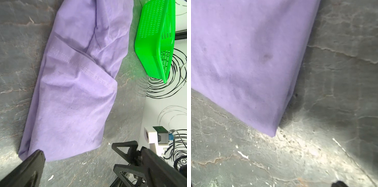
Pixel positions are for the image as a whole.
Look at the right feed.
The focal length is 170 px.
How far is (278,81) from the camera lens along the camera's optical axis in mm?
125

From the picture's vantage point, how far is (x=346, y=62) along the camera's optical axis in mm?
117

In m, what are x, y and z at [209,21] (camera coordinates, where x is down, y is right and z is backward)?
(-0.051, -0.058, -0.124)

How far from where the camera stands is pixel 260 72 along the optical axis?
127 millimetres

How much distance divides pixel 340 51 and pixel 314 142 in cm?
6.3

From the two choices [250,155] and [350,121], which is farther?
[250,155]

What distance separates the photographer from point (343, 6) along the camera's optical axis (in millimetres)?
113

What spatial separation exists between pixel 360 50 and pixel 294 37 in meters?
0.041

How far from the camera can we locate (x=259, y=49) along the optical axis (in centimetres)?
11.9

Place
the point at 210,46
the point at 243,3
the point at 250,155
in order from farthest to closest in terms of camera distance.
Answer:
the point at 250,155 → the point at 210,46 → the point at 243,3

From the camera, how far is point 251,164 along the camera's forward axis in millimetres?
164

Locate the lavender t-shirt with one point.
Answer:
[223, 19]

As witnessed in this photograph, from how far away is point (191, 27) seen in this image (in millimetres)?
134

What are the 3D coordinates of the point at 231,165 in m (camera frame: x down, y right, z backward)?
(0.072, -0.058, -0.178)

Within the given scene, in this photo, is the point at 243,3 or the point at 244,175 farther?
the point at 244,175

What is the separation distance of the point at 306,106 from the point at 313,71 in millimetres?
25

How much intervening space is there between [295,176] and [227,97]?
8.3cm

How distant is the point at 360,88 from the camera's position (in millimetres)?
116
